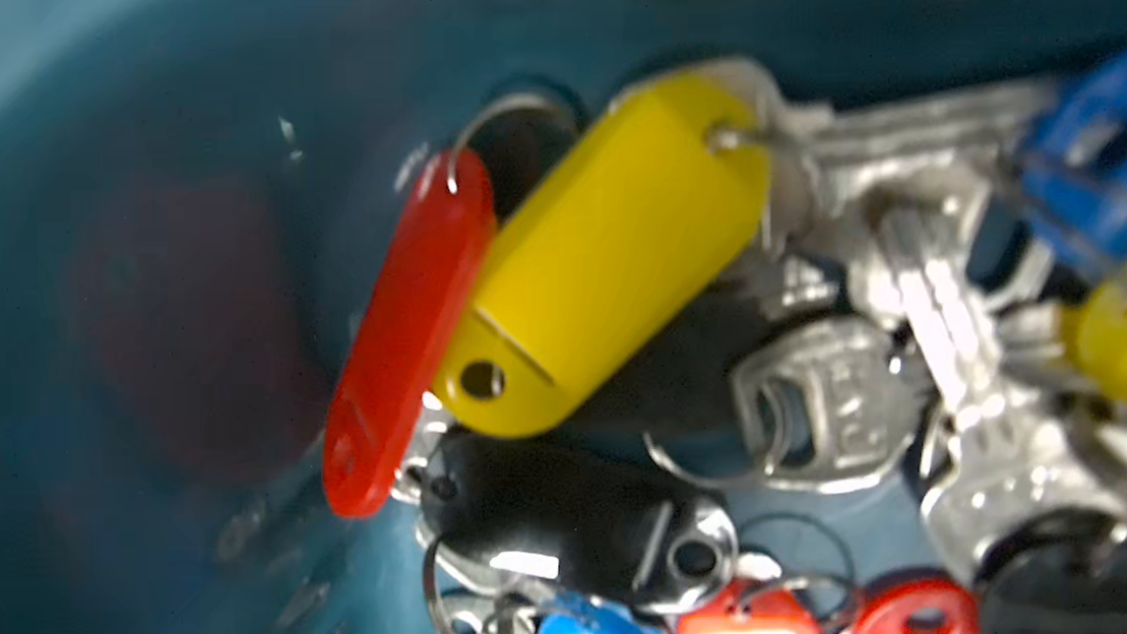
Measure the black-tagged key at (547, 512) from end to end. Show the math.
True span ≈ 4.8 cm
Edge pixels: (425, 479), (734, 565)
Span in the image = √((734 − 425)² + (565 − 479)²) = 321 px
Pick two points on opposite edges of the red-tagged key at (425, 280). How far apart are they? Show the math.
True span ≈ 4.6 cm
Edge pixels: (335, 511), (474, 155)
Span in the image = √((474 − 335)² + (511 − 155)²) = 382 px
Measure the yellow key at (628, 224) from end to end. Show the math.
True span ≈ 4.6 cm
Edge pixels: (445, 403), (750, 107)
Span in the image = √((750 − 445)² + (403 − 107)²) = 425 px
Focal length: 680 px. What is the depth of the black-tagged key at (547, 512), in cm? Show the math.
Distance from the camera = focal length × true span / span in the image = 680 × 4.8 / 321 = 10.2 cm
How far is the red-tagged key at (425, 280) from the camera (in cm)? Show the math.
Distance from the camera = focal length × true span / span in the image = 680 × 4.6 / 382 = 8.2 cm
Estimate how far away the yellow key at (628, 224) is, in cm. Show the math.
Distance from the camera = focal length × true span / span in the image = 680 × 4.6 / 425 = 7.4 cm
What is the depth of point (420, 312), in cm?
7.8
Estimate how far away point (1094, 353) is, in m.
0.075
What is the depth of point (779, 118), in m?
0.074
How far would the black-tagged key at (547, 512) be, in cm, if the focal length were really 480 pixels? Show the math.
Distance from the camera = focal length × true span / span in the image = 480 × 4.8 / 321 = 7.2 cm
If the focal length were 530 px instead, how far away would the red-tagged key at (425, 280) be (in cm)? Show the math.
Distance from the camera = focal length × true span / span in the image = 530 × 4.6 / 382 = 6.4 cm
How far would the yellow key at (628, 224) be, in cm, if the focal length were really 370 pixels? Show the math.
Distance from the camera = focal length × true span / span in the image = 370 × 4.6 / 425 = 4.0 cm
